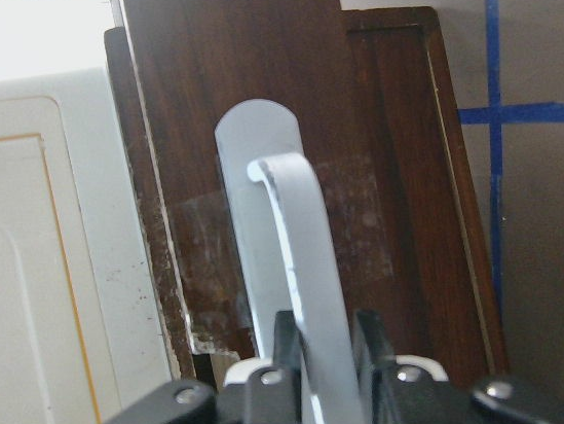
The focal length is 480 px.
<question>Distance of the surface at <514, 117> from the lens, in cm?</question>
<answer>Along the camera's viewing axis, the surface at <514, 117> is 26.6 cm out.</answer>
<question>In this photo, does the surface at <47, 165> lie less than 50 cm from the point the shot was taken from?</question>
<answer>yes</answer>
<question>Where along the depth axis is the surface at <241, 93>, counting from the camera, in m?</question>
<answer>From the viewpoint of this photo, the surface at <241, 93> is 0.177 m away.</answer>
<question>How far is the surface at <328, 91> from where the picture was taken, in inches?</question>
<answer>The distance from the camera to the surface at <328, 91> is 7.3 in.</answer>
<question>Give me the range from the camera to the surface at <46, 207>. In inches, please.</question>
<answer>Measured from the camera, the surface at <46, 207> is 9.8 in away.</answer>
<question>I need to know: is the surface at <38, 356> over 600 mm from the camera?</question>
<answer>no</answer>
